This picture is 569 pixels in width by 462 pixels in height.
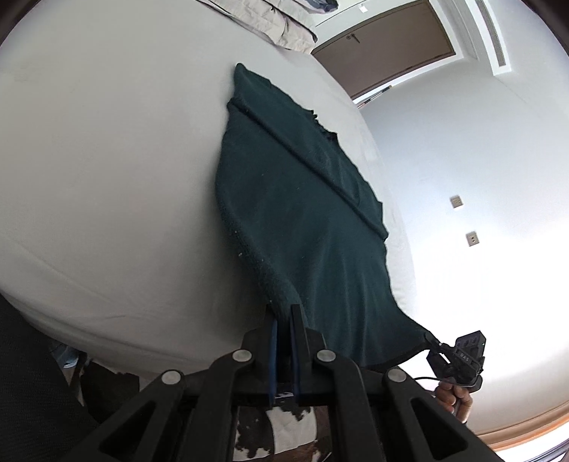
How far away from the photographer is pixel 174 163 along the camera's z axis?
0.620ft

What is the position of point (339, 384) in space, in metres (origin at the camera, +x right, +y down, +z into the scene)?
(0.017, 0.046, 0.058)

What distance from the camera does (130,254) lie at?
13.4cm

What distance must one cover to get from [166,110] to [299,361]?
0.251 metres

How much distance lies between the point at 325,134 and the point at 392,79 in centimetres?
297.2

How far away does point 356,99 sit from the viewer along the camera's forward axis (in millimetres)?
2819

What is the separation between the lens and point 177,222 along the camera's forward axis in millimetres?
173

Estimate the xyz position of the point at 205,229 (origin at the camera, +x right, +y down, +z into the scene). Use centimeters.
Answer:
(-6.7, -0.2, 19.2)

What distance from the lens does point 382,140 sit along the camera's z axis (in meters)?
2.305

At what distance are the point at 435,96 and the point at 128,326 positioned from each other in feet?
10.186

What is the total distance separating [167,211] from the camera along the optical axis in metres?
0.169

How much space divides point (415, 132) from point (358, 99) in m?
1.182

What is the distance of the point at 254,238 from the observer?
0.224m

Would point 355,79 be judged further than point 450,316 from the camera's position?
Yes

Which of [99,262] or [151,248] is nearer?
[99,262]

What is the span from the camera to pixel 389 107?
2.415 meters

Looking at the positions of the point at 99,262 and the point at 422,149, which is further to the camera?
the point at 422,149
